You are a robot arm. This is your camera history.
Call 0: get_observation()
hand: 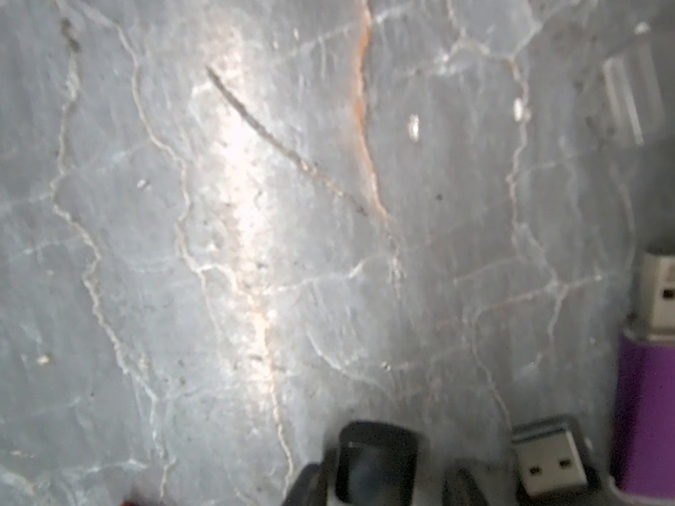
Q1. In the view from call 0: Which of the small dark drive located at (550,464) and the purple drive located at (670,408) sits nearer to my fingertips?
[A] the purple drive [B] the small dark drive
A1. B

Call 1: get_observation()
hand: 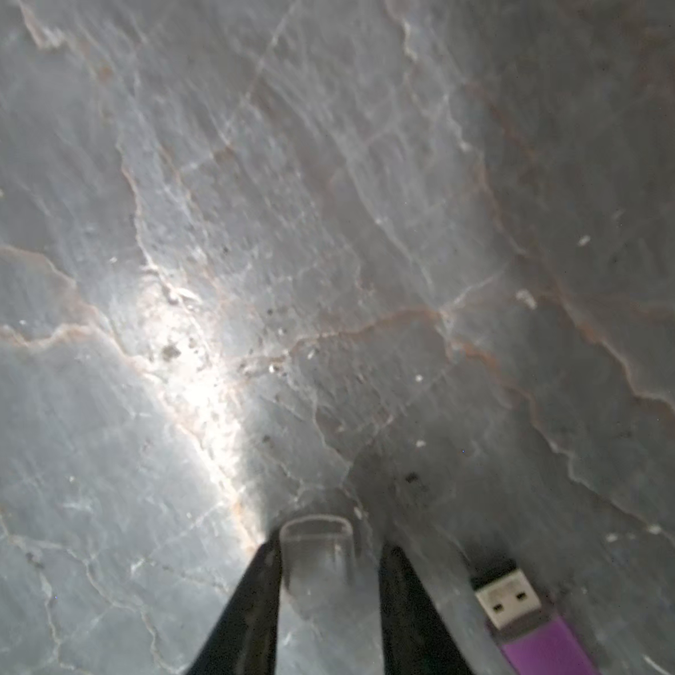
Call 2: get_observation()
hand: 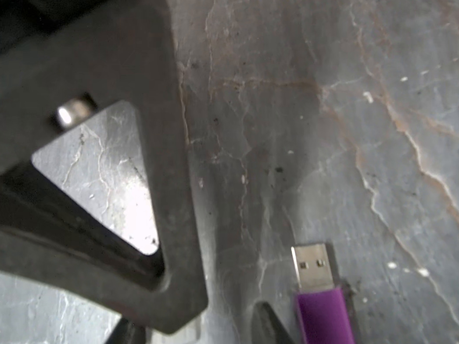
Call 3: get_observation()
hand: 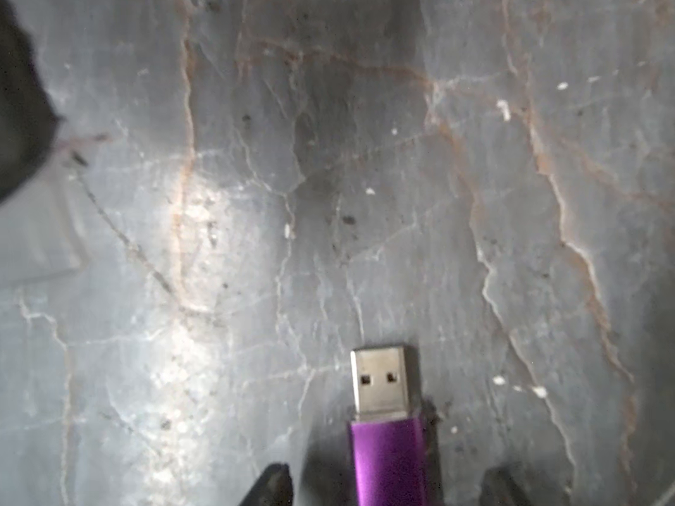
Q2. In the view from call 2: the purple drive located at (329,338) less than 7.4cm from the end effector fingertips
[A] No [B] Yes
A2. B

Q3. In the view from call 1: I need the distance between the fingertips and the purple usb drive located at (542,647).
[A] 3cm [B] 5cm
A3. B

